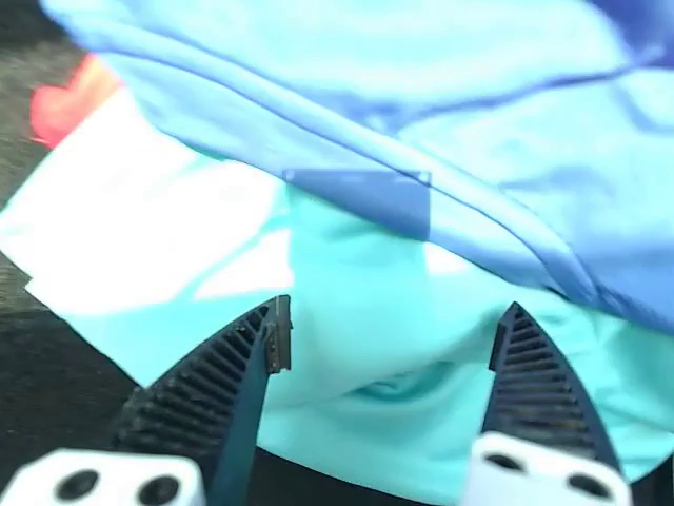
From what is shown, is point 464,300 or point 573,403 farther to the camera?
point 464,300

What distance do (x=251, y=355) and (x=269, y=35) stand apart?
110mm

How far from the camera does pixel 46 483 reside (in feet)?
0.232

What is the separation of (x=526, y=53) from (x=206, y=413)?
15.2cm

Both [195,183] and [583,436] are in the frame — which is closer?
[583,436]

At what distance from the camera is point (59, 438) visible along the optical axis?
0.730 feet

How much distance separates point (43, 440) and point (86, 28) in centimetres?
18.3

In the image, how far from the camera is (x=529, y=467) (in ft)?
0.247

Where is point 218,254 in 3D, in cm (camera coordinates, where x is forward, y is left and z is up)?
(16.5, 3.7, -0.3)

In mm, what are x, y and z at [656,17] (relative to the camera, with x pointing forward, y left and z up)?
(159, -111, 77)

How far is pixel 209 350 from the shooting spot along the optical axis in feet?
0.362

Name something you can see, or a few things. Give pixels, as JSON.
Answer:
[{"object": "turquoise shirt", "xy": [358, 307]}]

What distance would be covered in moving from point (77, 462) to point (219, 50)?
135mm

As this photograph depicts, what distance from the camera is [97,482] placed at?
0.072 meters

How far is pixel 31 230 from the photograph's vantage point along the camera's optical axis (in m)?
0.177

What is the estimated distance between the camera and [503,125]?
16.2cm

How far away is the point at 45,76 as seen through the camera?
167 mm
